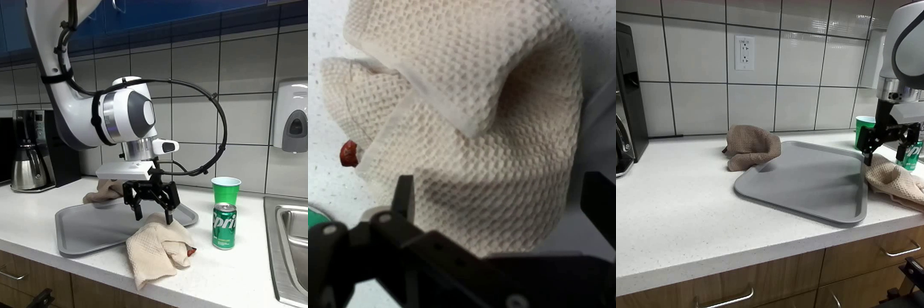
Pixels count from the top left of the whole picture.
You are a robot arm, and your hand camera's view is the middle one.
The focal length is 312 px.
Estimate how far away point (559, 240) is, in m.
0.25
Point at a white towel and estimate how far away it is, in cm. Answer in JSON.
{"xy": [480, 164], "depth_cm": 15.8}
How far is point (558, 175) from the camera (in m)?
0.18
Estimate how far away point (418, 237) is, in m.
0.10
